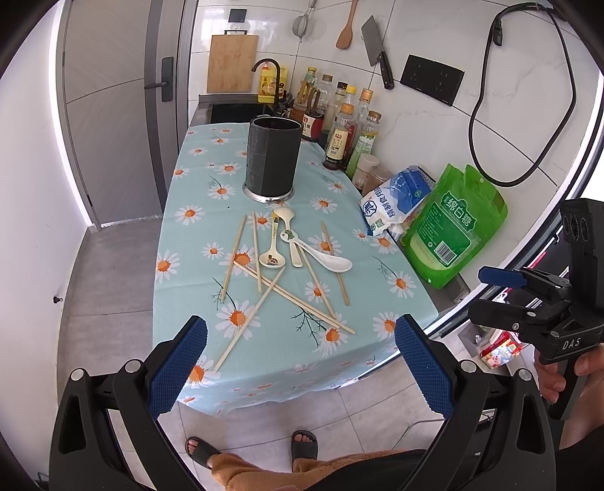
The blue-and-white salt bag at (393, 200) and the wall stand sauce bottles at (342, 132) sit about 0.249 meters from each other.
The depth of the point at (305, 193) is 0.541 meters.
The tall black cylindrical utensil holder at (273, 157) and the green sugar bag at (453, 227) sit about 0.364 meters from each other.
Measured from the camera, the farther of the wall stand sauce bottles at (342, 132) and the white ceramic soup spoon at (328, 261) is the wall stand sauce bottles.
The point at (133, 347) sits 0.934 meters from the camera.
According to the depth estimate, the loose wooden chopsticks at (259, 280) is 0.351 meters from the camera.
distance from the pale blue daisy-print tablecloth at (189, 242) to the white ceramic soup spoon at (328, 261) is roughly 0.248 meters
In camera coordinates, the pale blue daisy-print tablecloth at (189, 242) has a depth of 0.378 meters.
